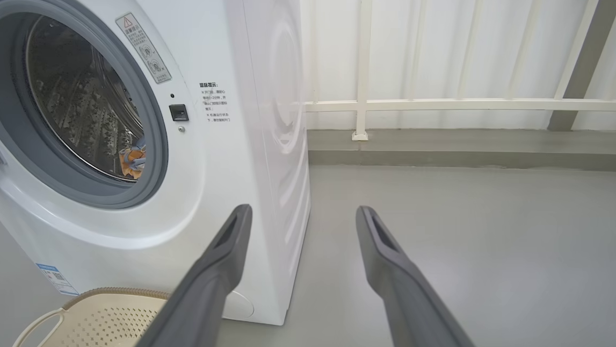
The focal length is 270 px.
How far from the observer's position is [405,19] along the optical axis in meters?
1.004

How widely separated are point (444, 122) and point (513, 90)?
0.286 metres

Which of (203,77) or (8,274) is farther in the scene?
(8,274)

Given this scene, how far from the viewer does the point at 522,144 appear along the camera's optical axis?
1.120 meters

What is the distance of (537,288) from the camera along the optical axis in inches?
23.35

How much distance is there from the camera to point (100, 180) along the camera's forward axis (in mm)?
476

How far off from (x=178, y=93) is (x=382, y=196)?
2.589 ft

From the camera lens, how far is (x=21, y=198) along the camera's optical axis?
444 mm

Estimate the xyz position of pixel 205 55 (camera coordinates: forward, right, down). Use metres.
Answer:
(0.275, -0.109, -0.127)

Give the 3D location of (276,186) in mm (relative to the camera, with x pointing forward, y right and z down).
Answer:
(444, -52, 22)

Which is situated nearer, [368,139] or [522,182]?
[522,182]

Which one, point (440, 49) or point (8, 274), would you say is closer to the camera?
point (8, 274)

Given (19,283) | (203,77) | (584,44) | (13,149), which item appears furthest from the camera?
(584,44)

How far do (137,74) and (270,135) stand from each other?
0.619 ft

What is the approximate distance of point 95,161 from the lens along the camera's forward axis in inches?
20.06

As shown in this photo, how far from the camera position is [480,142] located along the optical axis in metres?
1.163

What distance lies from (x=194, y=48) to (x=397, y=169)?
996 millimetres

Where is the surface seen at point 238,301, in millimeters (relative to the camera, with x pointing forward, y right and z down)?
(488, -128, 237)

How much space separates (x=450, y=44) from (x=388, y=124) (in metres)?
0.409

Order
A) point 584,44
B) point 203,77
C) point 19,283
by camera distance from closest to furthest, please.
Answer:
point 203,77, point 19,283, point 584,44

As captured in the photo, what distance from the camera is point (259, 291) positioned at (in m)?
0.465

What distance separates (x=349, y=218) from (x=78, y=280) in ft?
2.340

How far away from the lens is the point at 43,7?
275 millimetres
